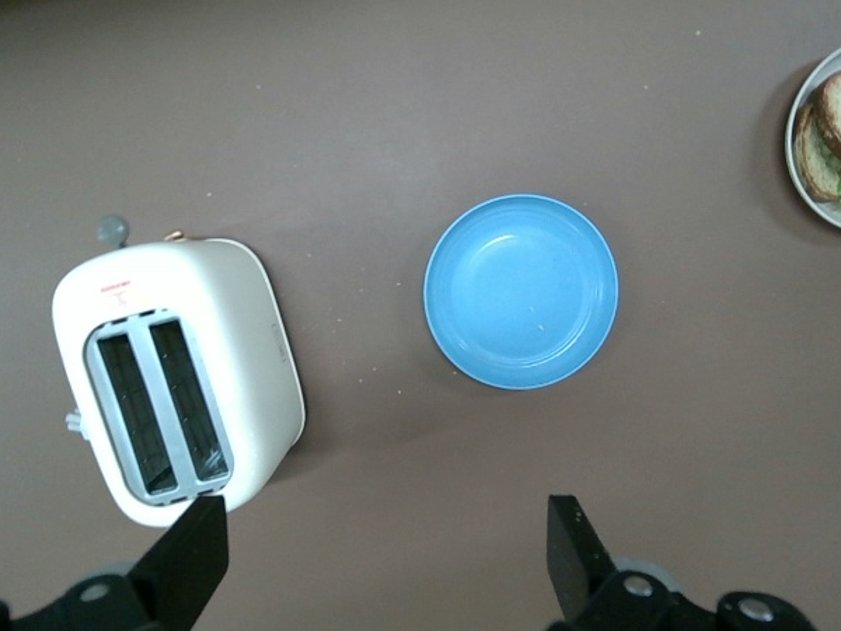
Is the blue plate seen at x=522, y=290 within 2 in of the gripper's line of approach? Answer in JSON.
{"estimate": false}

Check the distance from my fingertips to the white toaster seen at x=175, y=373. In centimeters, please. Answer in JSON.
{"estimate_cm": 33.0}

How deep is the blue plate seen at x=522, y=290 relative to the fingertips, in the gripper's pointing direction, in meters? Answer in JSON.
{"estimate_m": 0.407}

